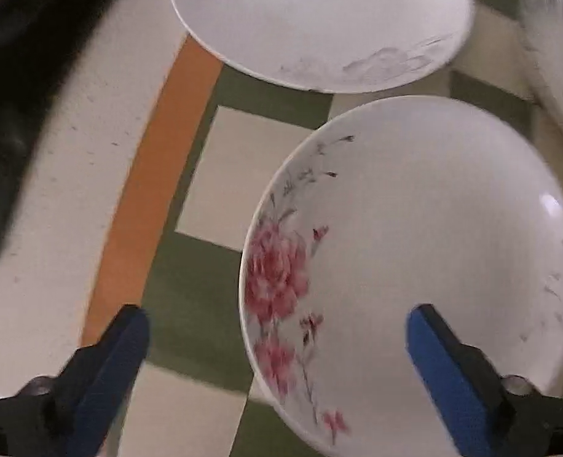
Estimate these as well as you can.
[INFO] estimated depth of the surface at <493, 252>: 21 cm.
[INFO] the surface at <18, 272> distance to camera: 20 cm.
[INFO] depth at the surface at <410, 20>: 22 cm.
[INFO] camera-to-surface at <378, 234> distance: 21 cm.
[INFO] measured depth of the surface at <160, 298>: 20 cm.
[INFO] the surface at <327, 104> camera range: 22 cm.
[INFO] the surface at <117, 298> distance to camera: 20 cm.
[INFO] d(the surface at <327, 104>, the surface at <117, 298>): 17 cm.
